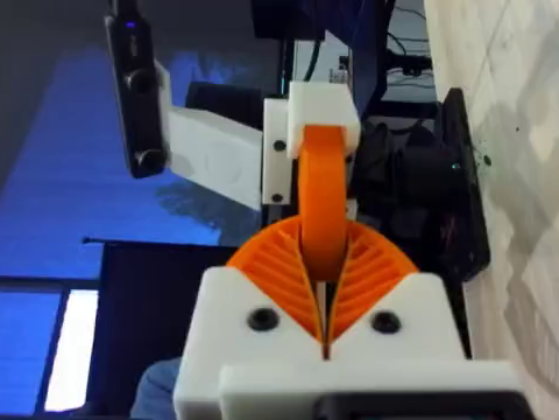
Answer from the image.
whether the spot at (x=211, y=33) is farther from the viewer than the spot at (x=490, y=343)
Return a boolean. true
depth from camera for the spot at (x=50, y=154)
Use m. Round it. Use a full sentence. Looking through the camera, the spot at (x=50, y=154) is about 2.7 metres away.
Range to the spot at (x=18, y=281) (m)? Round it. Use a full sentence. The z-distance from the camera to the spot at (x=18, y=281) is 2.5 metres.
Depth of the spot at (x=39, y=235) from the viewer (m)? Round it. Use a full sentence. From the lens, the spot at (x=39, y=235) is about 2.5 metres away.
